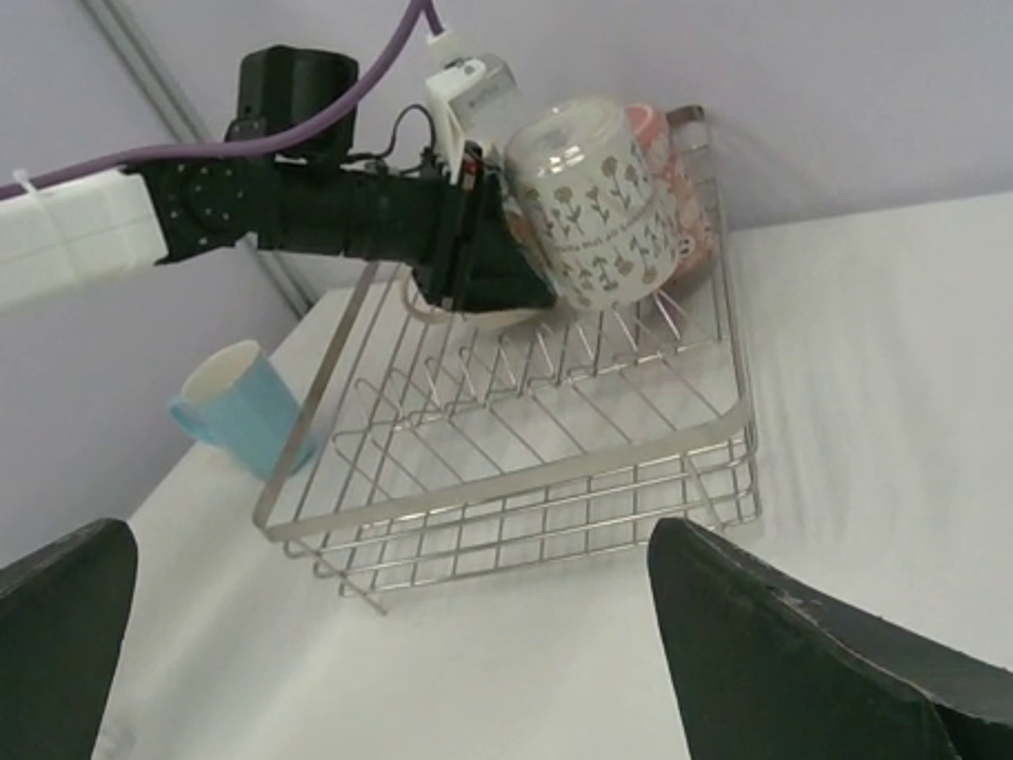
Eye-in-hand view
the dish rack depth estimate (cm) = 68
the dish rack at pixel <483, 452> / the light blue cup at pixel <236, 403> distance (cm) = 22
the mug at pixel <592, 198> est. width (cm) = 8
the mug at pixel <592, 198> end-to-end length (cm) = 13
